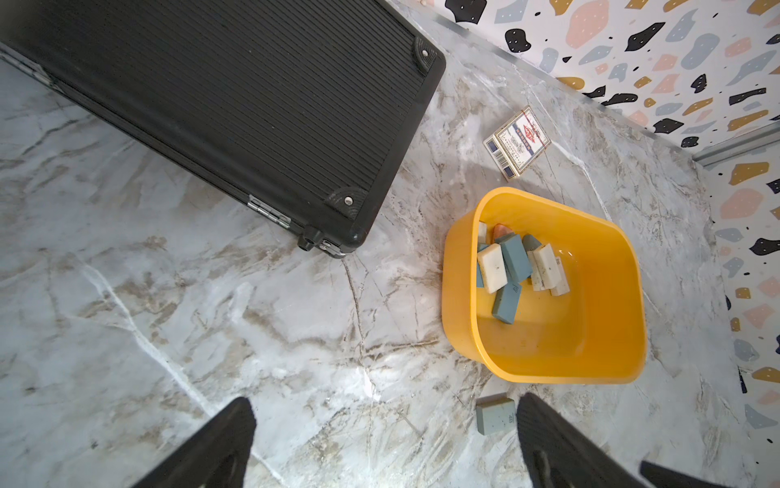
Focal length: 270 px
Input: Relative to where the hand is now, is the black case at <211, 106> left or right? Answer in a sentence.
Output: The side of the gripper that the black case at <211, 106> is on is the left.
Input: How far away along the pointing direction is the black case at <211, 106> from the gripper fingertips? Answer in a sentence.
Output: The axial distance from the jaws to the black case at <211, 106> is 13.5 cm.
